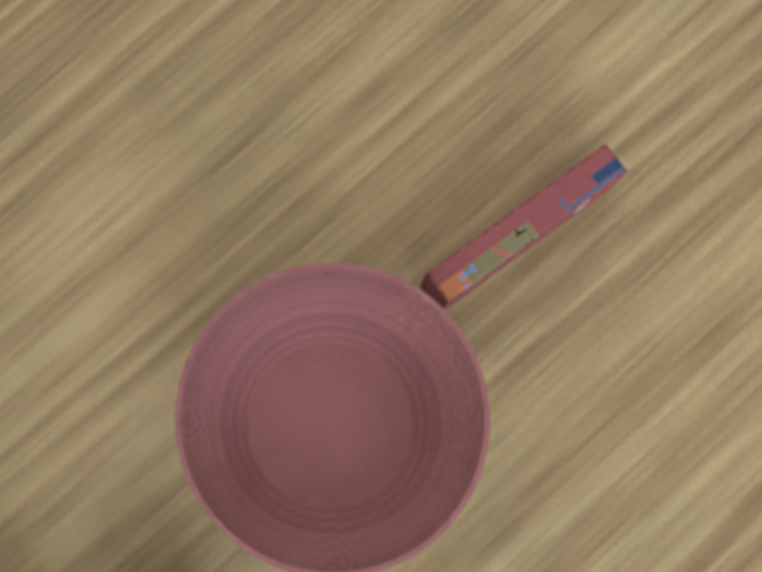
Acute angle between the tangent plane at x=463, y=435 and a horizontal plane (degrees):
61
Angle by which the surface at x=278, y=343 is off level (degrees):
57
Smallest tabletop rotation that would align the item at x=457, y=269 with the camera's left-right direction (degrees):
37
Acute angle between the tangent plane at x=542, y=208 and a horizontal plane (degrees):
0
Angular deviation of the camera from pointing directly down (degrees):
12
